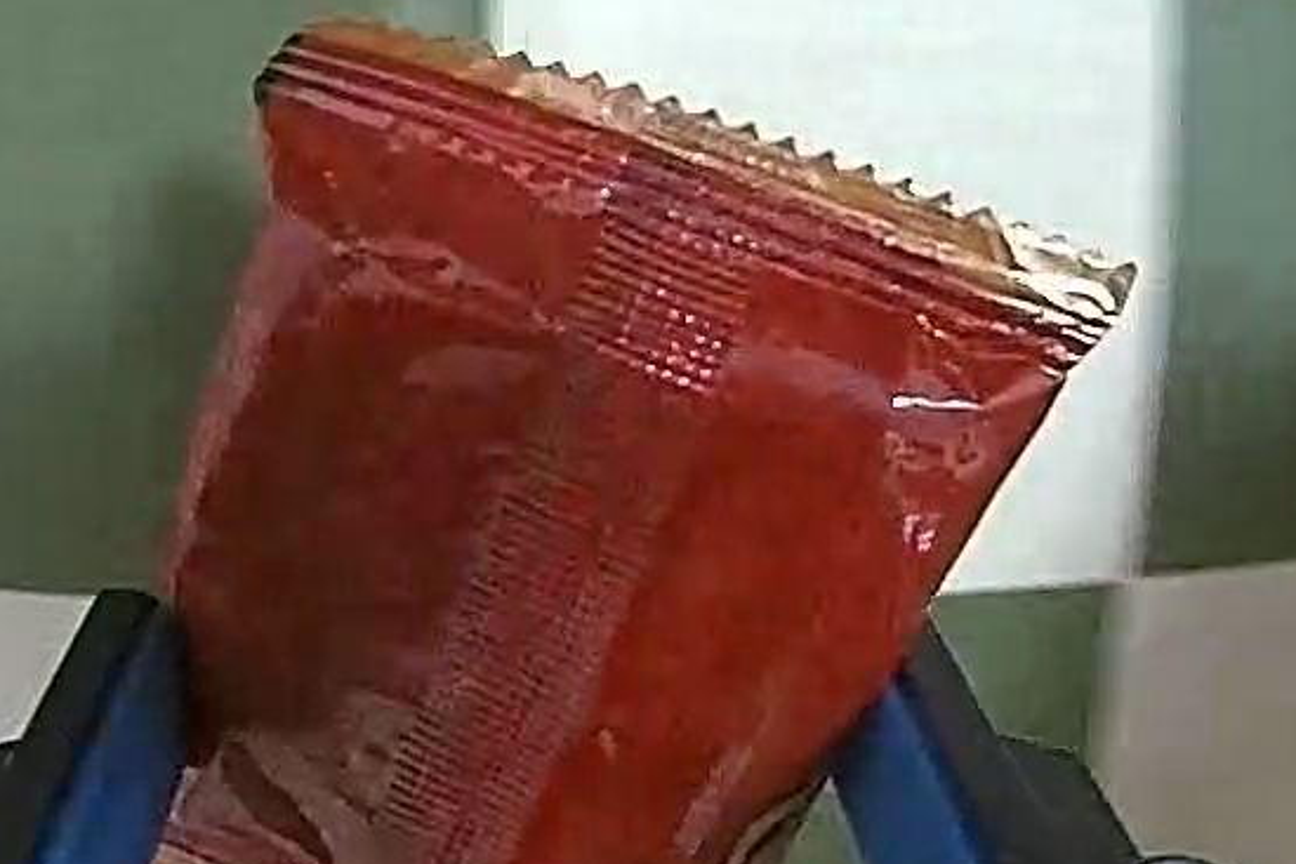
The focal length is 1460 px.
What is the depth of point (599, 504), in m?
0.10
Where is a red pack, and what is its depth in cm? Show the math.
Location: (599, 439)
Opposite edges: (194, 423), (892, 668)
Apparent span = √((892 - 194)² + (668 - 423)²) = 740 px
Actual span ≈ 5.5 cm
Distance = focal length × actual span / apparent span = 1460 × 5.5 / 740 = 10.9 cm
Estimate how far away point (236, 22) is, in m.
0.14
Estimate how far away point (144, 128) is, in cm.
14.5
